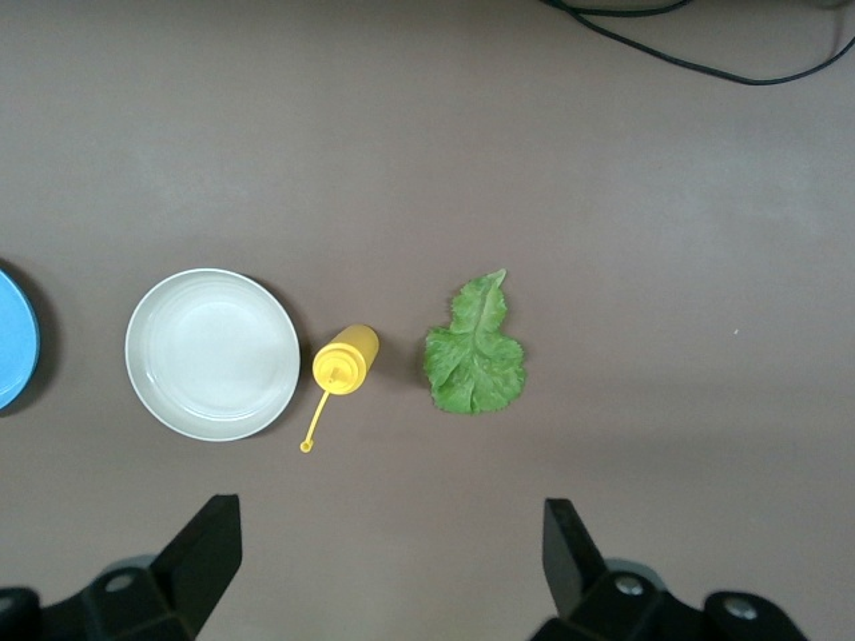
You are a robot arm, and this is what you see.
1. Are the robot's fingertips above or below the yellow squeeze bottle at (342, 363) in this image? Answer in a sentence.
In the image, the robot's fingertips are below the yellow squeeze bottle at (342, 363).
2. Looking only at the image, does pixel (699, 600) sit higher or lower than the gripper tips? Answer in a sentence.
Pixel (699, 600) is lower in the image.
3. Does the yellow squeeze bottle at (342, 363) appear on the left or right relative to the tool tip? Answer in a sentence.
From the hand's current position, the yellow squeeze bottle at (342, 363) is to the left.
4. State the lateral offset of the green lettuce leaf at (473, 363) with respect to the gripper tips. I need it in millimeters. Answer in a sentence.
In the left-right direction, the green lettuce leaf at (473, 363) is displaced from the claw by 63 millimeters to the right.
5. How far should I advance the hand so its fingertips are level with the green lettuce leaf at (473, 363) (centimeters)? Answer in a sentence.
The green lettuce leaf at (473, 363) lies ahead of the gripper tips, along the gripper axis, by 42.0 centimeters.
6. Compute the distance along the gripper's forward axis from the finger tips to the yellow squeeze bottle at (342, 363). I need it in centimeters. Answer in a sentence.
In the gripper's forward direction, the gap from the tips to the yellow squeeze bottle at (342, 363) measures 28.7 centimeters.
